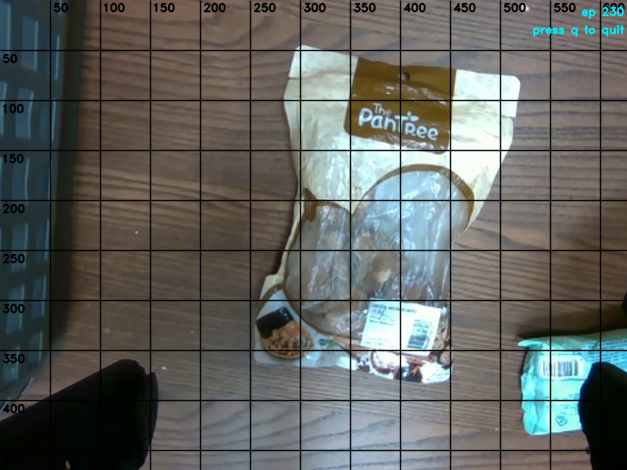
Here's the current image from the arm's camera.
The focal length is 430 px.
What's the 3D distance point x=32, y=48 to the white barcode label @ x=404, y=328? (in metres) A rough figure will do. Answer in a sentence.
Going straight from point x=32, y=48 to the white barcode label @ x=404, y=328 covers 0.27 m.
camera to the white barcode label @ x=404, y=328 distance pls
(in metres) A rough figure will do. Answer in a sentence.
The depth at the white barcode label @ x=404, y=328 is 0.28 m.
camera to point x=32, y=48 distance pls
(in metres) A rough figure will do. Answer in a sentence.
In this image, the depth of point x=32, y=48 is roughly 0.24 m.
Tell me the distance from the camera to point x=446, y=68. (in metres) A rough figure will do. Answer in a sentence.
Point x=446, y=68 sits 0.29 m from the camera.
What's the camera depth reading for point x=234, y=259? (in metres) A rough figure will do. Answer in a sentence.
From the viewpoint of this photo, point x=234, y=259 is 0.32 m away.
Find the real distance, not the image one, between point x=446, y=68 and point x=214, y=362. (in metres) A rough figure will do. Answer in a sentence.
The segment joining point x=446, y=68 and point x=214, y=362 has a length of 0.28 m.
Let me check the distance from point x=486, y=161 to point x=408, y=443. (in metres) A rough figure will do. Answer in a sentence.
Measured in 3D, the distance from point x=486, y=161 to point x=408, y=443 is 0.23 m.
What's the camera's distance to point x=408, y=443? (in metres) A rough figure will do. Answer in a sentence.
The camera sees point x=408, y=443 at a depth of 0.33 m.
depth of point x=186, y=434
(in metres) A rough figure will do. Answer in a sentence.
The range from the camera to point x=186, y=434 is 0.34 m.
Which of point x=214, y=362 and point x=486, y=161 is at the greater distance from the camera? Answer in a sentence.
Ranking point x=214, y=362 and point x=486, y=161 by depth, the farther comes out as point x=214, y=362.
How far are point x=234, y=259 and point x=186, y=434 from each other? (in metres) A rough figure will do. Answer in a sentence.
Point x=234, y=259 and point x=186, y=434 sit about 0.15 m from each other.
